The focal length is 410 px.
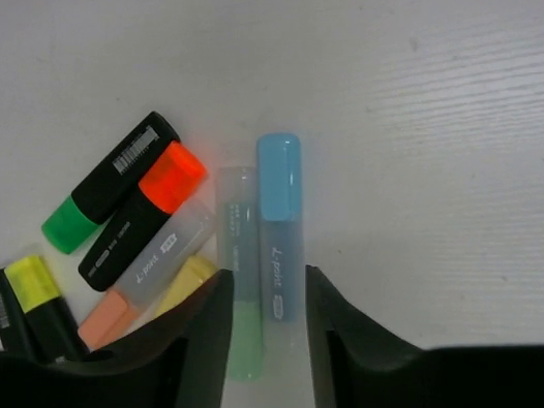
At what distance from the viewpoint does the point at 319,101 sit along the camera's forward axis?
8.48 inches

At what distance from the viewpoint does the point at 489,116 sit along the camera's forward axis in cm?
19.2

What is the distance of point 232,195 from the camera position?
22.7 centimetres

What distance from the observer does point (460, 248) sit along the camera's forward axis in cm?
19.7

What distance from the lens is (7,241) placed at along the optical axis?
0.28 m

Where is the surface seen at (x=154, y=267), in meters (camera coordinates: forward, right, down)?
(0.234, -0.067, 0.036)

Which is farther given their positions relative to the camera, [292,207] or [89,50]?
[89,50]

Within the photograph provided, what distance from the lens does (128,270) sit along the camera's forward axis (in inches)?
9.48

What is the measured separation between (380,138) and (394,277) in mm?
71

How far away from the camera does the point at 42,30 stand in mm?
265

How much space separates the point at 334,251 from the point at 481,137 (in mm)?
91

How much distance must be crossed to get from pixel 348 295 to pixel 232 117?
0.12 meters

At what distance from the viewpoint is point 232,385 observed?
237 millimetres

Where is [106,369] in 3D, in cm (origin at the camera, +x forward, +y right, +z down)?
(6.1, -2.5, 2.5)

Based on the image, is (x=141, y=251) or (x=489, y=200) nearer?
(x=489, y=200)

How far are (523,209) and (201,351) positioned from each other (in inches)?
6.62

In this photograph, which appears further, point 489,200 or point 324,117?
point 324,117

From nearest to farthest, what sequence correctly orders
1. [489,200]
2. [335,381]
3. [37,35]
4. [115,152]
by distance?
[335,381] < [489,200] < [115,152] < [37,35]

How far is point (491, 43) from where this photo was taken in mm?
190

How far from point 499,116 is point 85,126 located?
0.23m

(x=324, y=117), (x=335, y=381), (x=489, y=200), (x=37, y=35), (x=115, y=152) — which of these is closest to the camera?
(x=335, y=381)

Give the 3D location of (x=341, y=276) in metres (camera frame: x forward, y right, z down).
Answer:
(0.215, 0.037, 0.039)

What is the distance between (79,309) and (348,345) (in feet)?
0.79
